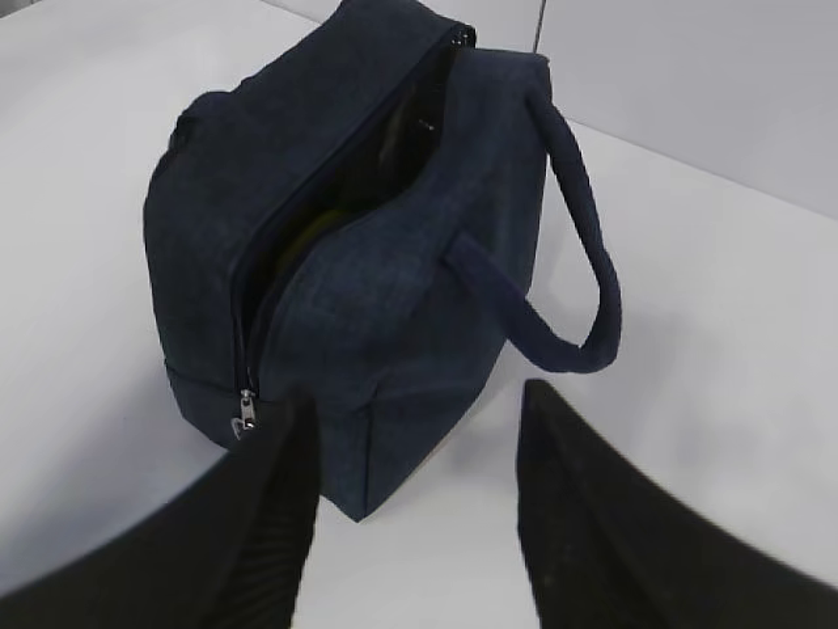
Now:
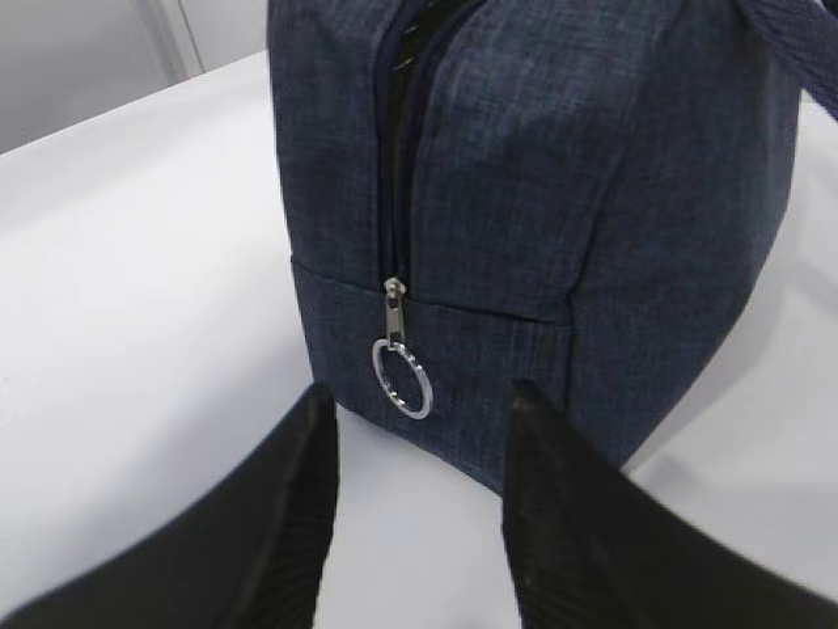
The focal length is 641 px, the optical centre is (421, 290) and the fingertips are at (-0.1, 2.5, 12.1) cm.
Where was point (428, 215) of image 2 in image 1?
[271, 370]
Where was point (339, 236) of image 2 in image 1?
[205, 362]
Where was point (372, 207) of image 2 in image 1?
[230, 351]
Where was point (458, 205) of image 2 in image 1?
[292, 369]
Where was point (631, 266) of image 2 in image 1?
[405, 392]
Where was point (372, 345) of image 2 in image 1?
[230, 419]
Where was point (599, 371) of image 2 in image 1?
[388, 437]
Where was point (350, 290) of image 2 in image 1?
[213, 390]
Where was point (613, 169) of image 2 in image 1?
[391, 361]
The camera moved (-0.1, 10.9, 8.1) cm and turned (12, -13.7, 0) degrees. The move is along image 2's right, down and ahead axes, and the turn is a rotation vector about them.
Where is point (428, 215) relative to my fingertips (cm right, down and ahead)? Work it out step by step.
Match in image 1: (271, 370)
Lens distortion: small
Without the rotation = (271, 370) rotated by (-12, 13.7, 0) degrees = (424, 509)
Parallax in y = 509 - 215 = 294 px
Pixels from centre = 509 - 290 = 219 px
Depth = (focal length · move down - pixels from centre · move ahead) / parallax = (641 · 10.9 - 219 · 8.1) / 294 = (6986.9 - 1773.9) / 294 = 5213 / 294 = 17.7 cm
Right of the camera = (x - centre x) · depth / focal length = (428 - 421) · 17.7 / 641 = 0.2 cm
Down from the camera = (y - centre y) · depth / focal length = (215 - 290) · 17.7 / 641 = -2.1 cm
From the fingertips = (right, down, depth) - fingertips = (0.2, -2.1, 17.7) - (-0.1, 2.5, 12.1) = (0.3, -4.6, 5.6) cm
Would the fingertips close on that exact spot? no
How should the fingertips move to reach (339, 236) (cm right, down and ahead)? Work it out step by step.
Match in image 1: (205, 362)
Lens distortion: small
Without the rotation = (205, 362) rotated by (-12, 13.7, 0) degrees = (360, 497)
Parallax in y = 497 - 236 = 261 px
Pixels from centre = 497 - 290 = 207 px
Depth = (focal length · move down - pixels from centre · move ahead) / parallax = (641 · 10.9 - 207 · 8.1) / 261 = (6986.9 - 1676.7) / 261 = 5310.2 / 261 = 20.3 cm
Right of the camera = (x - centre x) · depth / focal length = (339 - 421) · 20.3 / 641 = -2.6 cm
Down from the camera = (y - centre y) · depth / focal length = (236 - 290) · 20.3 / 641 = -1.7 cm
From the fingertips = (right, down, depth) - fingertips = (-2.6, -1.7, 20.3) - (-0.1, 2.5, 12.1) = (-2.5, -4.2, 8.2) cm
Would the fingertips close on that exact spot? no
